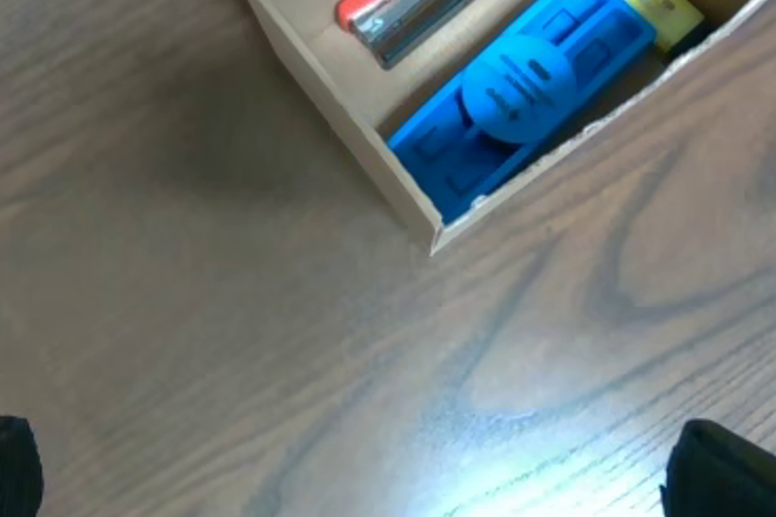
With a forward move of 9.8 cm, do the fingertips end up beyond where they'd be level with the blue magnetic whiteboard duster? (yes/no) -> No.
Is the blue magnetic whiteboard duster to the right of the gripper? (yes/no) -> Yes.
